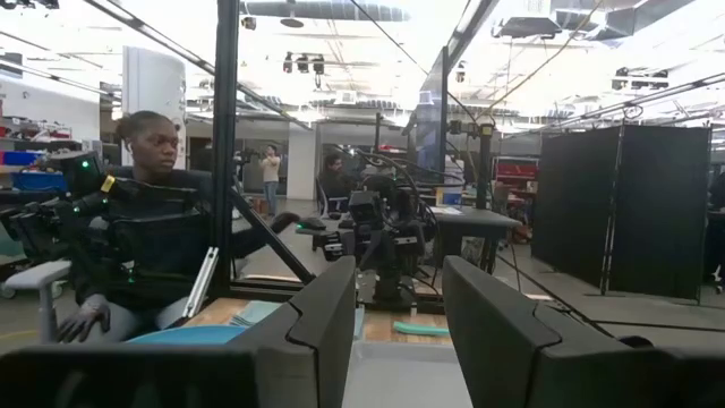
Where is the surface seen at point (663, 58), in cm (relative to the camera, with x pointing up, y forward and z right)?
(171.8, 423.1, 346.5)

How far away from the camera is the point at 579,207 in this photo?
13.582 feet

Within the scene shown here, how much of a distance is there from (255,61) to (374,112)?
1.607 m

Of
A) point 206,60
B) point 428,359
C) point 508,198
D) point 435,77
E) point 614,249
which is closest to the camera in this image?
point 428,359

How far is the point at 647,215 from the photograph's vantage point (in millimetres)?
3620

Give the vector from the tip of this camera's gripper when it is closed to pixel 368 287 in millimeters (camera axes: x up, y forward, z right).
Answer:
(-162, 715, -1)

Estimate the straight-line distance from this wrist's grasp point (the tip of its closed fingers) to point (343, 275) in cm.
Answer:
2.5

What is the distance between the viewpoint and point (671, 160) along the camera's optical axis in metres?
3.522

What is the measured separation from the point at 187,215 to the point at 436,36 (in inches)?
145.59

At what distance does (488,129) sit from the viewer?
1.725 meters

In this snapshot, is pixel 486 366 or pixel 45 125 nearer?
pixel 486 366

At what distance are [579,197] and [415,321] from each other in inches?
162.93

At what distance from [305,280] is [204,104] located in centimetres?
439.5

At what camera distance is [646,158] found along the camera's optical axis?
3545 millimetres

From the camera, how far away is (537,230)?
498.3 centimetres

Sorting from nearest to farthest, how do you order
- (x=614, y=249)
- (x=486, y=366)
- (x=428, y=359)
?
(x=486, y=366)
(x=428, y=359)
(x=614, y=249)

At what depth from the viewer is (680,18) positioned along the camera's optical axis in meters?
3.769

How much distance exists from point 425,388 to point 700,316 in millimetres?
4272

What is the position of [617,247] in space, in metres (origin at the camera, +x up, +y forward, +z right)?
(-0.420, 3.723, 2.583)

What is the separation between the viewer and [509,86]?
14.823 ft

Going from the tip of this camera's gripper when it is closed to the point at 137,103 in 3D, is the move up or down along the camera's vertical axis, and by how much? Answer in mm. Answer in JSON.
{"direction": "up", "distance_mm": 1058}

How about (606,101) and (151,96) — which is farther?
(606,101)

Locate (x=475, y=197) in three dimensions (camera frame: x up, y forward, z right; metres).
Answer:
(0.042, 1.781, 0.534)

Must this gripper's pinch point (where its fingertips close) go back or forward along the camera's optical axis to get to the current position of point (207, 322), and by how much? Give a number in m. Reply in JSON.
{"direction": "forward", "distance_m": 0.558}

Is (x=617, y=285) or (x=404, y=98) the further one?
(x=404, y=98)

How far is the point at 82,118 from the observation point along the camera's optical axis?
4289 millimetres

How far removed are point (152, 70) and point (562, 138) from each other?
15.175ft
